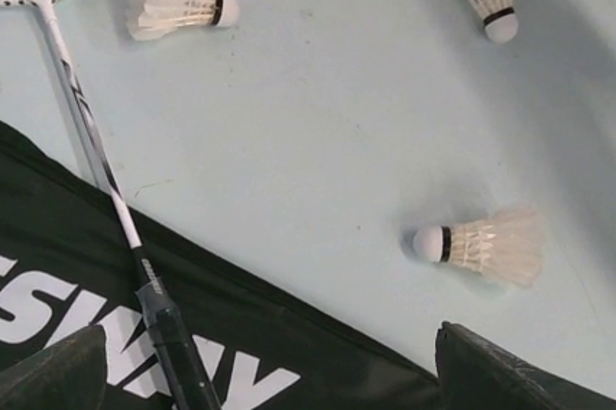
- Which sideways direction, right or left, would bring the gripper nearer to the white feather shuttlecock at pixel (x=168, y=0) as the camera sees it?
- Left
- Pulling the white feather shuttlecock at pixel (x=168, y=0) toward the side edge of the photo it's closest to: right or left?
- Left
